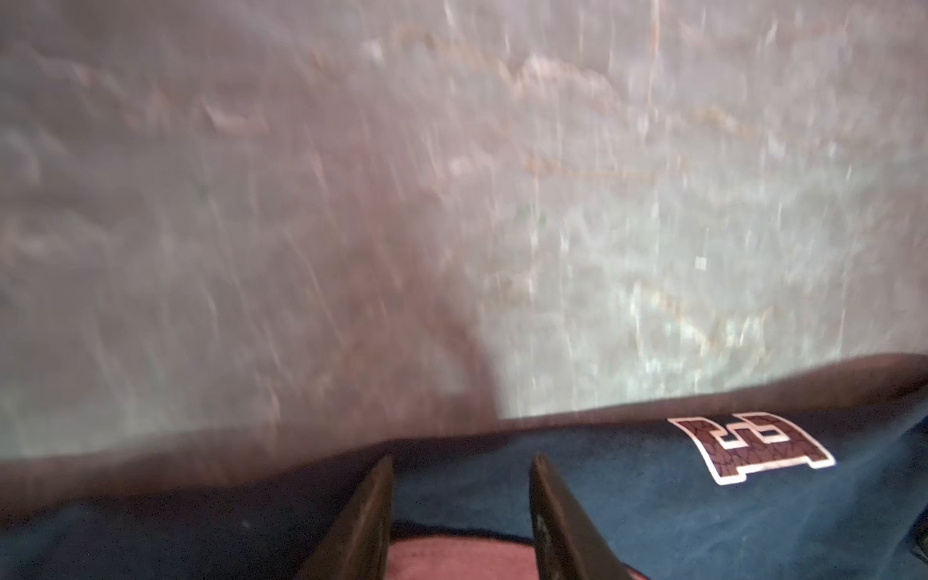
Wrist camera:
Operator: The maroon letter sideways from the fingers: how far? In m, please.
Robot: My estimate is 0.118 metres to the right.
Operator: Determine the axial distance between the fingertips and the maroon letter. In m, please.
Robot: About 0.027 metres, forward only.
